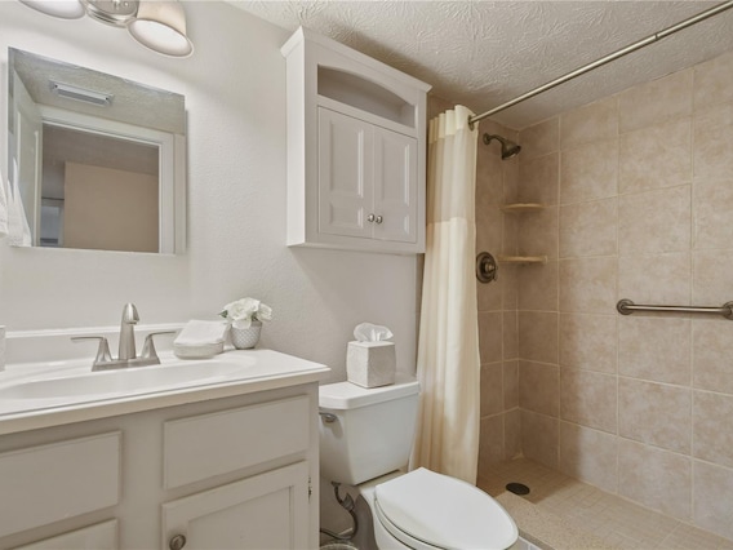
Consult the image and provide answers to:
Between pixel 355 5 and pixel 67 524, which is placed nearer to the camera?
pixel 67 524

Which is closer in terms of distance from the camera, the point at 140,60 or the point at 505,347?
the point at 140,60

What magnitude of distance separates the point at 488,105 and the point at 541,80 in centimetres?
33

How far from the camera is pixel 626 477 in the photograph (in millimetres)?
1933

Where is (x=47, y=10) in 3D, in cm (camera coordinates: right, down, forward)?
(-91, -76, 112)

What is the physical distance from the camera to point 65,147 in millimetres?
1189

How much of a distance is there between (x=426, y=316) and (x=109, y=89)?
1535 mm

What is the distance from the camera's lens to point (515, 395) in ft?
8.01

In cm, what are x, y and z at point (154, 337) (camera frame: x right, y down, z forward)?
(-70, 21, 128)

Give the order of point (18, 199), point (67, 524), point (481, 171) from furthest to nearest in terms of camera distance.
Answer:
point (481, 171), point (18, 199), point (67, 524)

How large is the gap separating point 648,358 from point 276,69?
2262 millimetres

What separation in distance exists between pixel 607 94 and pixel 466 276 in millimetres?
1371

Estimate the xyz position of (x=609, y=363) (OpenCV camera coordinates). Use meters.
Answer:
(1.36, 0.49, 2.02)

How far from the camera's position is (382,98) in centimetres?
182

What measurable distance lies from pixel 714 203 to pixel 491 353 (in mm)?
1344

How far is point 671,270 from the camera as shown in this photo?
5.88 ft

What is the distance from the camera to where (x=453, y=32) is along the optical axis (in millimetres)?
1549

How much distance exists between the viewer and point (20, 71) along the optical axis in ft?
3.73

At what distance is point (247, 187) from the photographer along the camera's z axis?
4.88 ft

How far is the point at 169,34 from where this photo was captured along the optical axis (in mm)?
1245

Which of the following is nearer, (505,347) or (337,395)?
(337,395)

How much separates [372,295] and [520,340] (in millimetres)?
1257

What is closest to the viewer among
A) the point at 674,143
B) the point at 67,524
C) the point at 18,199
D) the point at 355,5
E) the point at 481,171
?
the point at 67,524
